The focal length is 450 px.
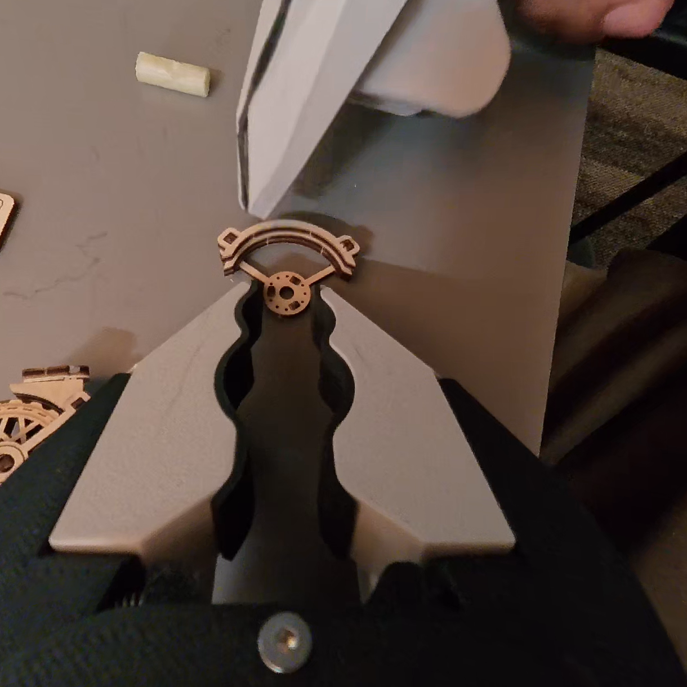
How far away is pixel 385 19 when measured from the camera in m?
0.10

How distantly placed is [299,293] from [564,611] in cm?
10.9

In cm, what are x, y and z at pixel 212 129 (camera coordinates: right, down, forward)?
(-5.0, -7.9, 16.0)

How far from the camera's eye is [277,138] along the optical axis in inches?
4.27

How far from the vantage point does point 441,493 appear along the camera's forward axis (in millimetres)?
74

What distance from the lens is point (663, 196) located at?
3.710 ft

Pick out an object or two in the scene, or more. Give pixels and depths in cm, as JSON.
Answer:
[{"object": "cream cylinder", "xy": [173, 74], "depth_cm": 15.3}]

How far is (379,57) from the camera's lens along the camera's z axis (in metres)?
0.11

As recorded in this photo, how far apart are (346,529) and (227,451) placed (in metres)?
0.02

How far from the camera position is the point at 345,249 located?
150mm

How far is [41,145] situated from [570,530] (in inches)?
7.30

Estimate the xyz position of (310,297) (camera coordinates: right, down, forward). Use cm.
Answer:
(-1.3, -1.6, 14.9)

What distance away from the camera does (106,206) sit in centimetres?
14.7

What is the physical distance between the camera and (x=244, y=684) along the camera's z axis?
1.84 inches

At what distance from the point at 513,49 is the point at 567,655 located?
21.4cm
